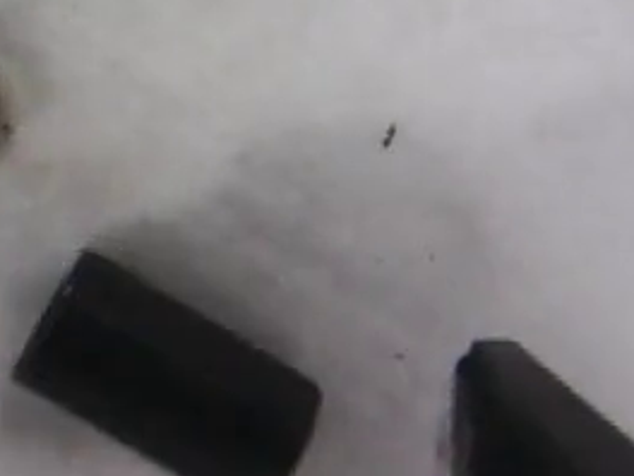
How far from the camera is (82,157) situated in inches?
5.16

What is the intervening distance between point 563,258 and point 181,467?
0.160ft

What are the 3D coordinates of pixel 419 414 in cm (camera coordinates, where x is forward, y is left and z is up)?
(14.2, -1.2, -2.0)

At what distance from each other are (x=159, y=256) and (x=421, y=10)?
0.133 feet

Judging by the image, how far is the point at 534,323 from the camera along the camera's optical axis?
0.14 meters

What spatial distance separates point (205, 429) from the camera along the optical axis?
12.6 cm

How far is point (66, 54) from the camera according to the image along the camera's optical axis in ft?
0.42

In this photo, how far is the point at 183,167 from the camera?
132 mm

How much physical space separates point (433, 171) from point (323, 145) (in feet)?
0.04

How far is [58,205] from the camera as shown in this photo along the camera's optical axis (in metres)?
0.13

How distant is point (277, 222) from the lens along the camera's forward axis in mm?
135

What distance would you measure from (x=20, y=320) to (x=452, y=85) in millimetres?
56

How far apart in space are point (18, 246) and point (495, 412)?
0.06 metres

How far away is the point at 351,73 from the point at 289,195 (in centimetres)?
1.6

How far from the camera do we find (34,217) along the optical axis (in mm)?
132

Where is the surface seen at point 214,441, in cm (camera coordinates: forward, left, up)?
(12.7, 1.1, -2.1)

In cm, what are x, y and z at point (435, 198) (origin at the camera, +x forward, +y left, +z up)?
(13.6, -1.3, 0.5)

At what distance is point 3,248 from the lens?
133 millimetres
